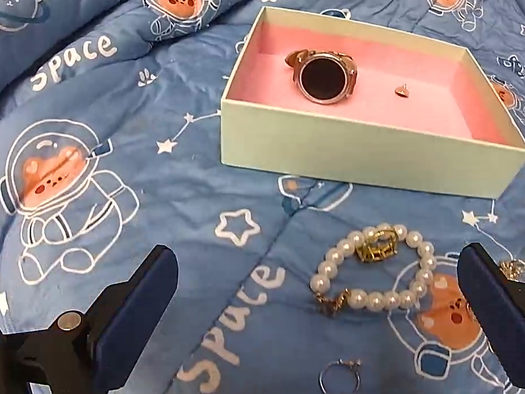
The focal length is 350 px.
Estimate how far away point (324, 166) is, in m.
0.21
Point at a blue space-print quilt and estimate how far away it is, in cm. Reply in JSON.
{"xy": [40, 113], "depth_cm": 17.1}
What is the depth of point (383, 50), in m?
0.31
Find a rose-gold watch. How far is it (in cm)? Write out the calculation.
Pixel: (324, 75)
Opposite edges: (293, 75), (356, 80)
Size in the image = √((356 − 293)² + (80 − 75)²) = 63 px
True size ≈ 4.8 cm
Distance = focal length × true size / size in the image = 350 × 4.8 / 63 = 26.7 cm
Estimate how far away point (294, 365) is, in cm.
12.9
